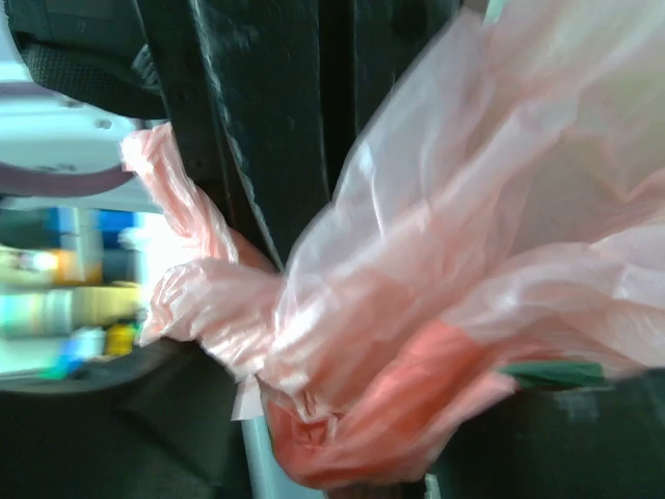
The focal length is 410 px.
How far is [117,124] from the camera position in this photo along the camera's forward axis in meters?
0.223

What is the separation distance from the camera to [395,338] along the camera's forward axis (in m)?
0.081

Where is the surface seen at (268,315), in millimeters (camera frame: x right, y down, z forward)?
(-15, 14, 84)

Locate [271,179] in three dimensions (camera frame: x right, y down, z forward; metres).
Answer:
(-0.014, -0.014, 0.082)

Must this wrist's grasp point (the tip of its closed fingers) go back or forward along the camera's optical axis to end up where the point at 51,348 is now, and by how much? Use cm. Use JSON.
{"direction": "forward", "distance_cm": 202.0}

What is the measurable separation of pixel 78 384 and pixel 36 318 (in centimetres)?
267.0

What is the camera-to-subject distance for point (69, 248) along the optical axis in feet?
7.554

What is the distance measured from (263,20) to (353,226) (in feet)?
0.133

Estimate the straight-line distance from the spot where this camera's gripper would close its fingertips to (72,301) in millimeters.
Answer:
2611

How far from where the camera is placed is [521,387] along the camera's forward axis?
0.207ft

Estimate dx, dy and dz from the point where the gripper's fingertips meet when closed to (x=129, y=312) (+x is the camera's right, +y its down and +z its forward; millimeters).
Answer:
(-1230, 360, 2222)

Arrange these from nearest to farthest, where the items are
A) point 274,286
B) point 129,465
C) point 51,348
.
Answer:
point 129,465
point 274,286
point 51,348

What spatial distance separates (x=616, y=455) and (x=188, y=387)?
8.0 centimetres

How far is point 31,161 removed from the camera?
0.244m

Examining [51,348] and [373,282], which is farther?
[51,348]

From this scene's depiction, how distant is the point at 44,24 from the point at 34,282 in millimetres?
2636

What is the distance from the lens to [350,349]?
0.260 feet

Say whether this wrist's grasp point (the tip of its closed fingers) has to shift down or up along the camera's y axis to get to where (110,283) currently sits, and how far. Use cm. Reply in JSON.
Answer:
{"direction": "down", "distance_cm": 19.6}

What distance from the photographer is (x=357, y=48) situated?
7.5 cm

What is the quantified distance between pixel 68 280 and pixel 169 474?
8.782ft

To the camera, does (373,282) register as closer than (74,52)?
Yes

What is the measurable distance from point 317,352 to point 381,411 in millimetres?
16

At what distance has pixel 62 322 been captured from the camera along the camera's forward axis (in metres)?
2.213

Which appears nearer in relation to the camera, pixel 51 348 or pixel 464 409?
pixel 464 409

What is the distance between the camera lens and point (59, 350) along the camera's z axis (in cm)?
217.9

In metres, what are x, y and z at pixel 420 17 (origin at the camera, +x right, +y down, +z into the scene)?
(0.015, -0.043, 0.076)

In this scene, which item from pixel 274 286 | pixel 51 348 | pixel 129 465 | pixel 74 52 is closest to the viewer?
pixel 129 465
